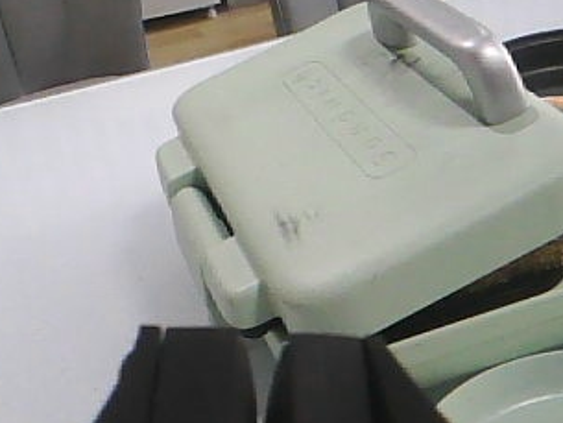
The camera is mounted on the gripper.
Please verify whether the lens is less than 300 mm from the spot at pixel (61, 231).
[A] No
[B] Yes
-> A
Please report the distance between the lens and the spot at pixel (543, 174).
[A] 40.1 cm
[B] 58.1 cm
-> A
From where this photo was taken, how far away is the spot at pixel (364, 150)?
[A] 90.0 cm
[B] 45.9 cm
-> B
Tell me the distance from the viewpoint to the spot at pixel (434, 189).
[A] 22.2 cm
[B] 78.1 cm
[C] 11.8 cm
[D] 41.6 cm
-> D
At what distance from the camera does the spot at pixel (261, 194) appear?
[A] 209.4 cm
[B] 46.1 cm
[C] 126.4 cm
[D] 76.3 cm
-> B
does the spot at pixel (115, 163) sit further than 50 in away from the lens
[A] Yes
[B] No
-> B
